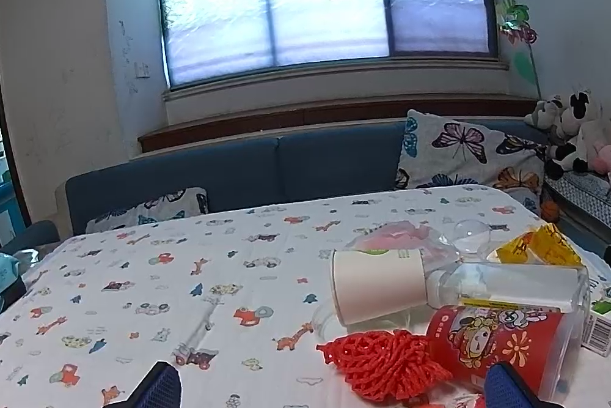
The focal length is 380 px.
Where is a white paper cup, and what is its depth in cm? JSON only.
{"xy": [372, 282], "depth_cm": 33.0}
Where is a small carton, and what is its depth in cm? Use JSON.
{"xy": [610, 300], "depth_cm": 28.3}
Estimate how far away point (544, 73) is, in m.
1.486
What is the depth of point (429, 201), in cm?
68.6
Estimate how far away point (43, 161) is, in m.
1.498
